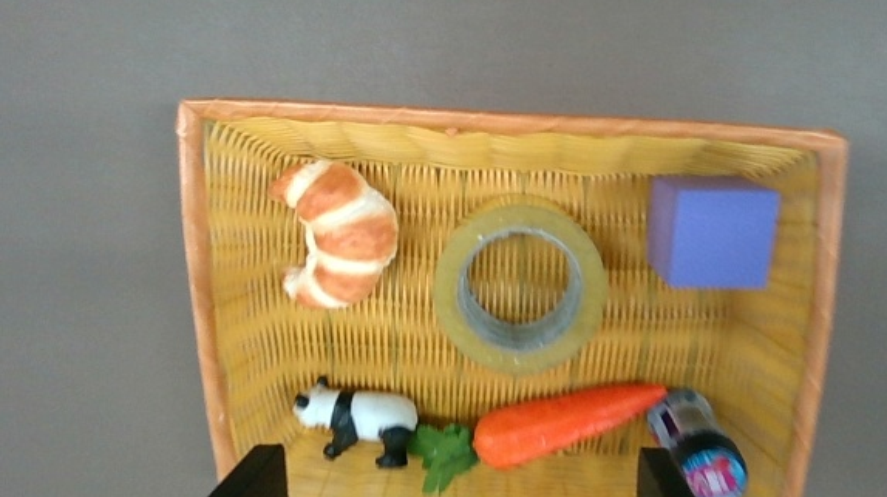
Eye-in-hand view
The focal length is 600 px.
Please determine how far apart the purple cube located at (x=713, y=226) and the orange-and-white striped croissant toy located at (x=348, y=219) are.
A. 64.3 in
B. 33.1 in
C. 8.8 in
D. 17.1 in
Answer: C
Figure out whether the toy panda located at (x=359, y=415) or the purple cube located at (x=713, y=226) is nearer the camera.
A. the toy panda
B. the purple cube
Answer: B
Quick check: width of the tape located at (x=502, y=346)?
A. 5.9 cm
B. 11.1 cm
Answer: B
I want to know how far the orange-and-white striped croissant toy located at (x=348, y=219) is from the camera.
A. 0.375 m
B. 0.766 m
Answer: A
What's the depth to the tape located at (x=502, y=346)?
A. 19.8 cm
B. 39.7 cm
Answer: B
